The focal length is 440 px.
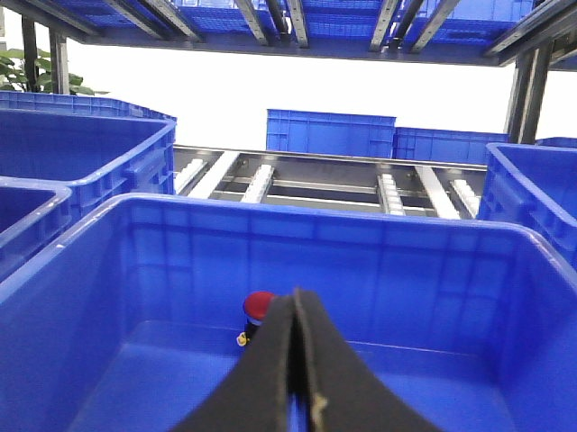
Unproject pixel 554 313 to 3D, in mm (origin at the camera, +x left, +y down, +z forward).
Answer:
(-211, 86, 358)

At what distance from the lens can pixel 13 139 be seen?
77.9 cm

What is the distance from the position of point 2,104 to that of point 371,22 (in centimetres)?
116.8

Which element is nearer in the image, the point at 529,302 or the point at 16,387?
the point at 16,387

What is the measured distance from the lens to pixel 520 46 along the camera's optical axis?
138.2 cm

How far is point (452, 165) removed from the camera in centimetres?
100.3

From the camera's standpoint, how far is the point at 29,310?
0.322 meters

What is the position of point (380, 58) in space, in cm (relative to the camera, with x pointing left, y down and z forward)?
(-31.4, -53.2, 158.5)

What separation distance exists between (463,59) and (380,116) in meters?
0.525

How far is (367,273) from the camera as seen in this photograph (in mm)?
455

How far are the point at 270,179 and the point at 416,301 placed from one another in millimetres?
584

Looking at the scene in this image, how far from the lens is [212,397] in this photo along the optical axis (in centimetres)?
7.2

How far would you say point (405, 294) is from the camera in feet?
1.509

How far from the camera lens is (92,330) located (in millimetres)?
412

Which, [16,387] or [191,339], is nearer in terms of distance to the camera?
[16,387]

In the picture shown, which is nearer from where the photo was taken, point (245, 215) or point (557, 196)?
point (245, 215)

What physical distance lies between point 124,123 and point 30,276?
464 mm

